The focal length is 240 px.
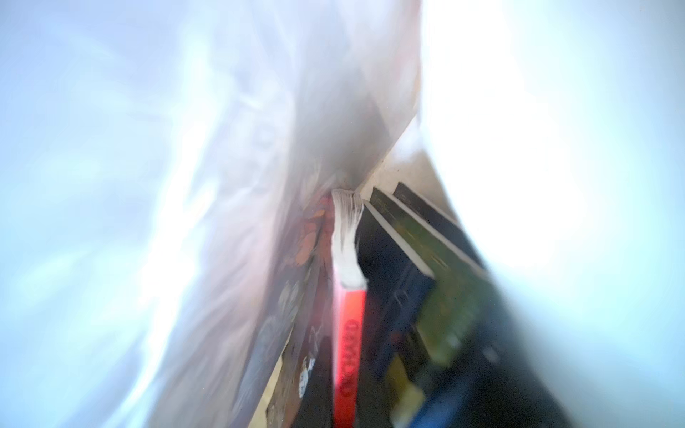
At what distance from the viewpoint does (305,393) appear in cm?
6.7

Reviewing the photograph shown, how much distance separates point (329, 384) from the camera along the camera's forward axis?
70 mm

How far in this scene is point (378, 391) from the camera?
6.8 centimetres
